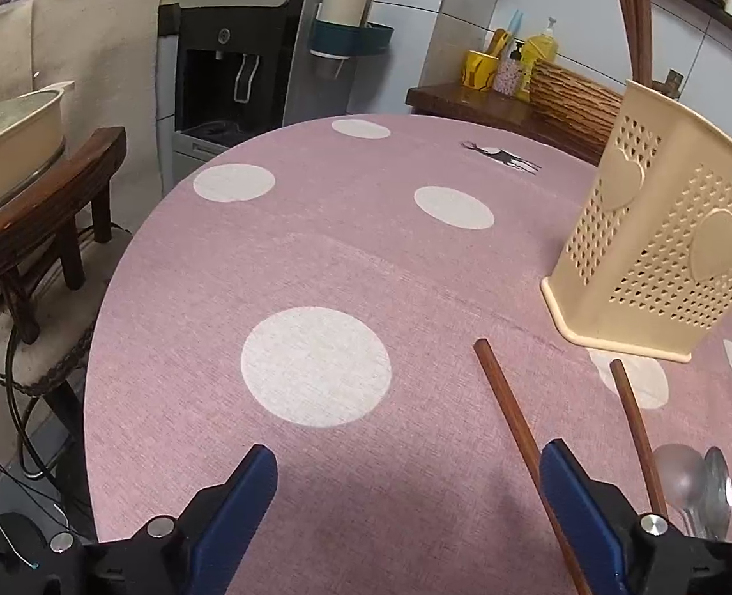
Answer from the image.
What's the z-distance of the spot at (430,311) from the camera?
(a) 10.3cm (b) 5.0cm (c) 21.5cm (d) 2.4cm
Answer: c
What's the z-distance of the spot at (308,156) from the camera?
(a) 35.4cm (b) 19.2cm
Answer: a
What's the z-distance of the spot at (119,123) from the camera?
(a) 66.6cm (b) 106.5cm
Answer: a
